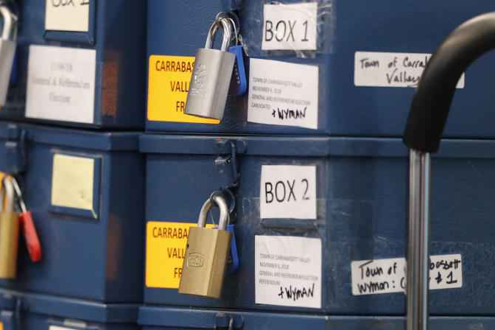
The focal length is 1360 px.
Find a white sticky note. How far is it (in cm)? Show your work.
Location: (390, 68)
Endpoints: (353, 67), (462, 74)
Size in the image = sqrt((462 - 353)**2 + (74 - 67)**2) = 109 px
Physical size ~ 9.4 cm
Distance = focal length * physical size / size in the image = 1360 * 9.4 / 109 = 117.3 cm
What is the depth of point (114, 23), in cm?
123.9
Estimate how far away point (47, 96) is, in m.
1.270
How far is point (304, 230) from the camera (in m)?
1.178
